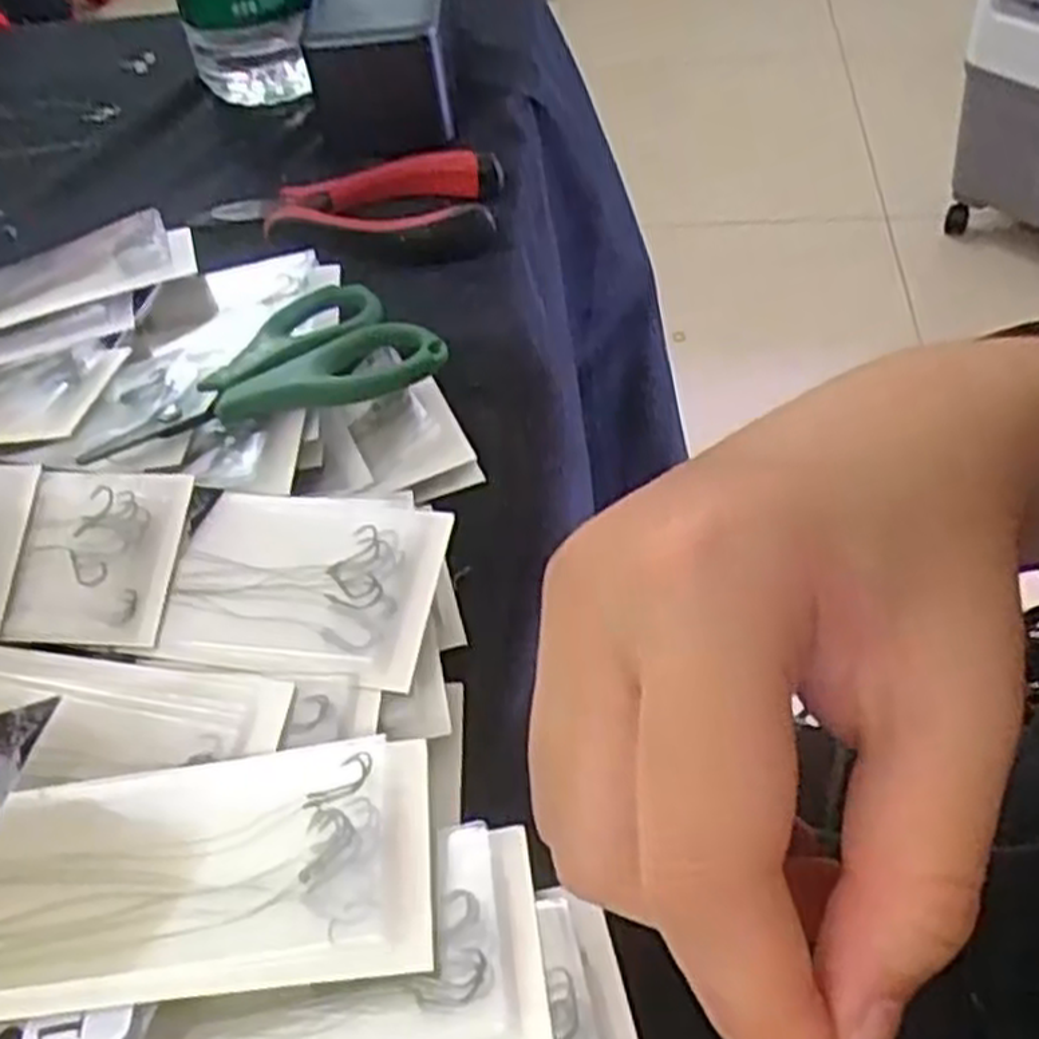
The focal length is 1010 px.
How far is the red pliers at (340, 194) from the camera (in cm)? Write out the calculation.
Edges: (210, 222), (490, 152)
True size parallel to the image plane ≈ 10.5 cm
Size in the image = √((490 − 210)² + (222 − 152)²) = 289 px
Distance from the camera = focal length × true size / size in the image = 1010 × 10.5 / 289 = 36.7 cm
